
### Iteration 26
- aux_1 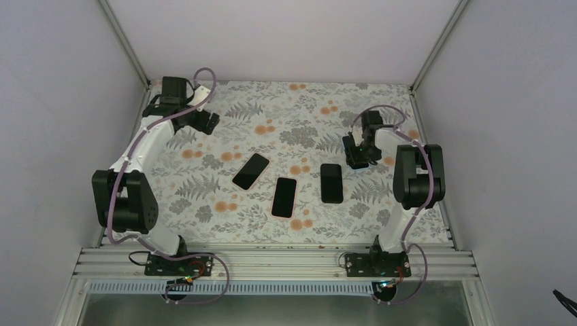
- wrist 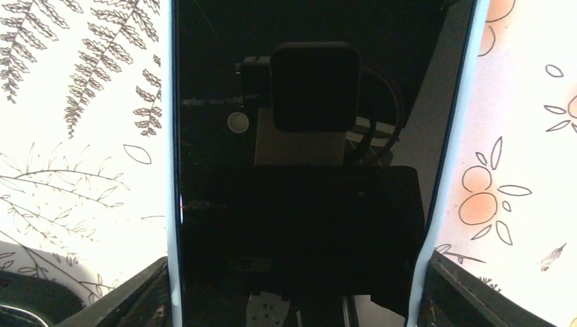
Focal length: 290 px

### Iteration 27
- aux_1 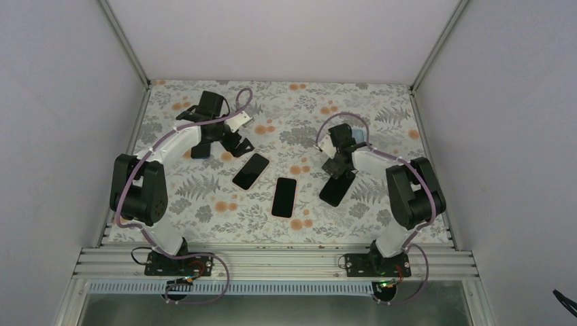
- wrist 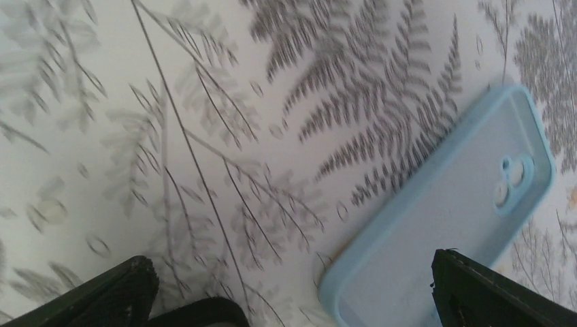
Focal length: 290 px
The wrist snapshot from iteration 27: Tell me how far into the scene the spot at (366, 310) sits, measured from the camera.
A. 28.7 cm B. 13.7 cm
B.
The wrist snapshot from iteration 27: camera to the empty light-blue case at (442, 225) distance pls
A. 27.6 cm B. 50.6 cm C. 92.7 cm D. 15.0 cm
D.
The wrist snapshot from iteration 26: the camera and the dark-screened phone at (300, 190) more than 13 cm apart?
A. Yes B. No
B.
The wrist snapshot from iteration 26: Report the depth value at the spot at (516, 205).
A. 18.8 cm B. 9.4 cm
B.
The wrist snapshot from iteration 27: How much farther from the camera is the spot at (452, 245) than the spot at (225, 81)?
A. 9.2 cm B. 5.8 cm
B.
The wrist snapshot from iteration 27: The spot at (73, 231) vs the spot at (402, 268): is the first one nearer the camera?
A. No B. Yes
B.
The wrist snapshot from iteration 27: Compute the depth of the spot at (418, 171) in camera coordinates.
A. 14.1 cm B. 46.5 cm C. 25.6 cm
A.
